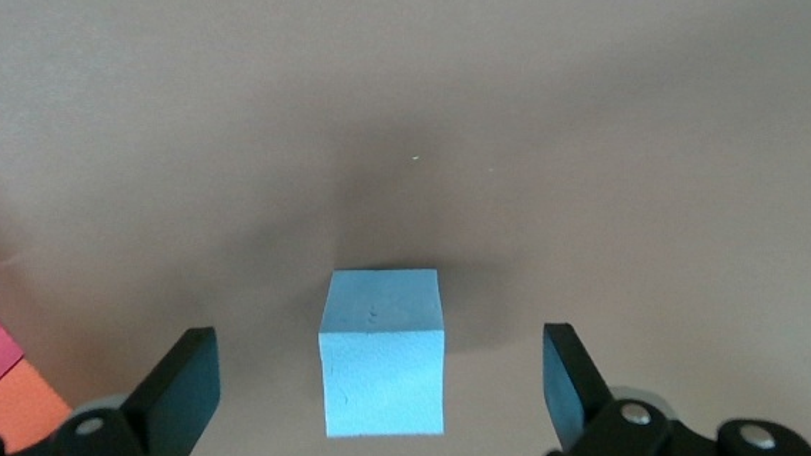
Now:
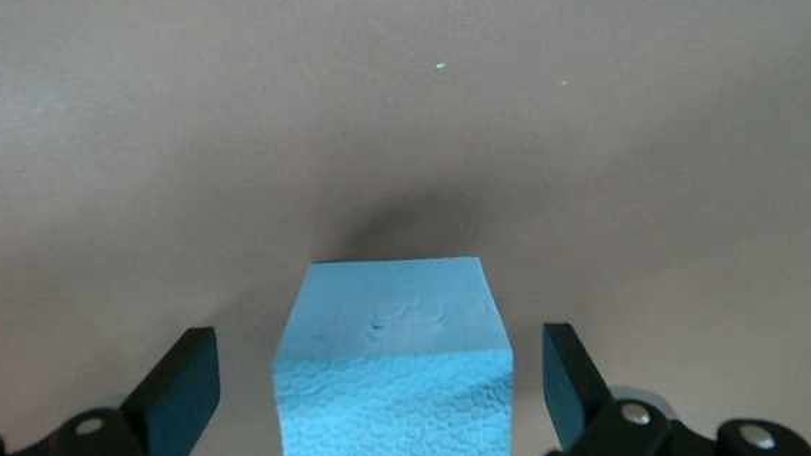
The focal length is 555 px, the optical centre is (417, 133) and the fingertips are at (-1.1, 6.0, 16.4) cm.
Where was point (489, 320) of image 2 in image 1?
[435, 313]
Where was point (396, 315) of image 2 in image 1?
[384, 307]
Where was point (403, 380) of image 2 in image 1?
[387, 350]
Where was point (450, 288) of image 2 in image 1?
[416, 290]
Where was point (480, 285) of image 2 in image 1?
[434, 289]
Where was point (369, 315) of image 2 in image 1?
[369, 307]
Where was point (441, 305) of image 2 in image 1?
[410, 302]
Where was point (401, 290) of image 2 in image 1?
[388, 292]
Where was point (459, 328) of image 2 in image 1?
[418, 317]
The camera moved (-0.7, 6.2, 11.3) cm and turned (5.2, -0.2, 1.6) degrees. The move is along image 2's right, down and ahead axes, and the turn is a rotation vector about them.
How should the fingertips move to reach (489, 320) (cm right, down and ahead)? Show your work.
Same point in image 1: (435, 313)
Lens distortion: small
Corrected for the turn = (435, 313) rotated by (-5.2, 0.2, -1.6) degrees = (444, 370)
Parallax in y = 370 - 320 = 50 px
Pixels from centre = 370 - 133 = 237 px
Depth = (focal length * move down - pixels from centre * move ahead) / parallax = (555 * 6.2 - 237 * 11.3) / 50 = (3441 - 2678.1) / 50 = 762.9 / 50 = 15.3 cm
Right of the camera = (x - centre x) * depth / focal length = (489 - 417) * 15.3 / 555 = 2.0 cm
Down from the camera = (y - centre y) * depth / focal length = (320 - 133) * 15.3 / 555 = 5.2 cm
Offset = (right, down, depth) - fingertips = (2.0, 5.2, 15.3) - (-1.1, 6.0, 16.4) = (3.1, -0.8, -1.1) cm
Is that point where the fingertips would close? maybe
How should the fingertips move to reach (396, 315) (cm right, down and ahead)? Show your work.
Same point in image 1: (384, 307)
Lens distortion: small
Corrected for the turn = (384, 307) rotated by (-5.2, 0.2, -1.6) degrees = (391, 365)
Parallax in y = 365 - 315 = 50 px
Pixels from centre = 365 - 133 = 232 px
Depth = (focal length * move down - pixels from centre * move ahead) / parallax = (555 * 6.2 - 232 * 11.3) / 50 = (3441 - 2621.6) / 50 = 819.4 / 50 = 16.4 cm
Right of the camera = (x - centre x) * depth / focal length = (396 - 417) * 16.4 / 555 = -0.6 cm
Down from the camera = (y - centre y) * depth / focal length = (315 - 133) * 16.4 / 555 = 5.4 cm
Offset = (right, down, depth) - fingertips = (-0.6, 5.4, 16.4) - (-1.1, 6.0, 16.4) = (0.5, -0.6, 0.0) cm
Is that point where the fingertips would close? yes
